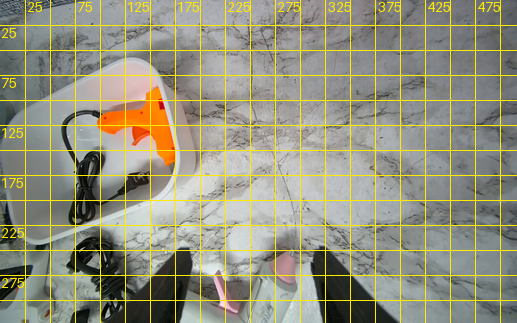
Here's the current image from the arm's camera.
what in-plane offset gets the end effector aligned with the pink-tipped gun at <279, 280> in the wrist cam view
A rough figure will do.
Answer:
right by 29 millimetres; down by 111 millimetres
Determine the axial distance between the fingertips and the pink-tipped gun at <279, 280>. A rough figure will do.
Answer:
57 millimetres
